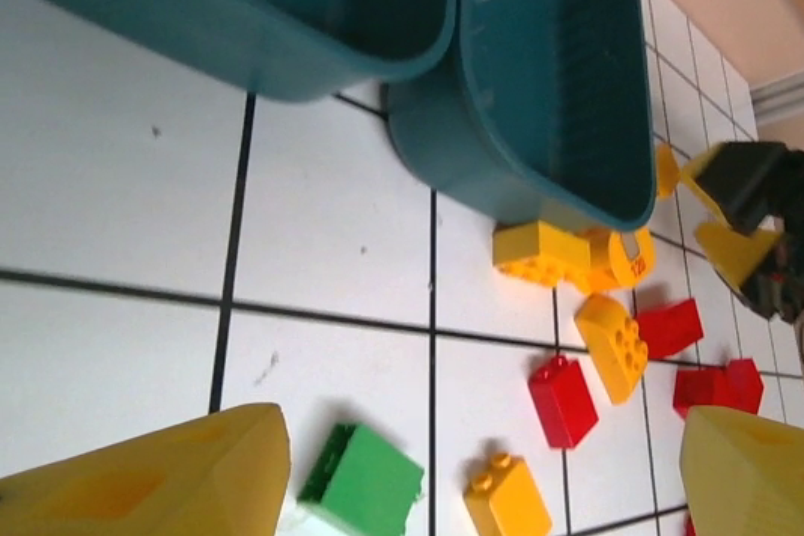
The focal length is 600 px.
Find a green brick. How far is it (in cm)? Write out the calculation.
Position in the image: (359, 485)
Endpoints: (316, 458), (410, 509)
Size in the image = √((410 - 316)² + (509 - 458)²) = 107 px
Physical size ≈ 4.1 cm
Depth = focal length · physical size / size in the image = 600 · 4.1 / 107 = 23.0 cm
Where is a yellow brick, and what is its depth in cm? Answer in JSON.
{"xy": [506, 511], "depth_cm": 26.5}
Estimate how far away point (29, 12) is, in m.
0.18
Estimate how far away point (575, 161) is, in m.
0.38
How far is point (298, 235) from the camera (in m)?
0.24
